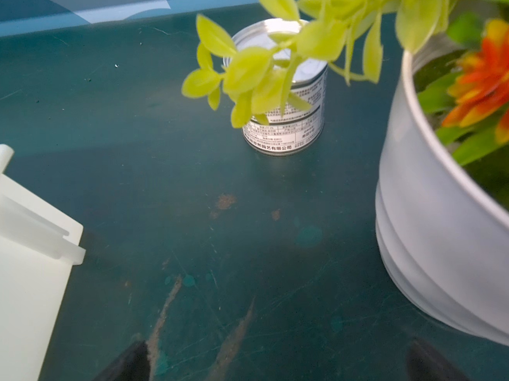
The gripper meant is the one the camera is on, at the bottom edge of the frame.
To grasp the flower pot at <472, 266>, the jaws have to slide right.
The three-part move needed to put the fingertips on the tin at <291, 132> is 1.8 cm to the right, 4.4 cm up and 14.2 cm forward.
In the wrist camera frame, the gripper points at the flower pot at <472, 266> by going up.
